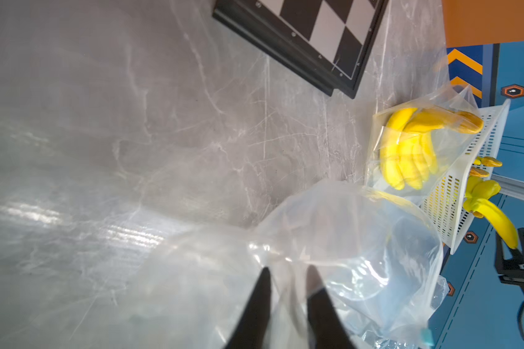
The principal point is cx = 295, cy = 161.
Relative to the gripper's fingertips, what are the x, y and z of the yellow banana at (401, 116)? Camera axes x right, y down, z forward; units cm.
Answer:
18.8, -12.0, 25.8
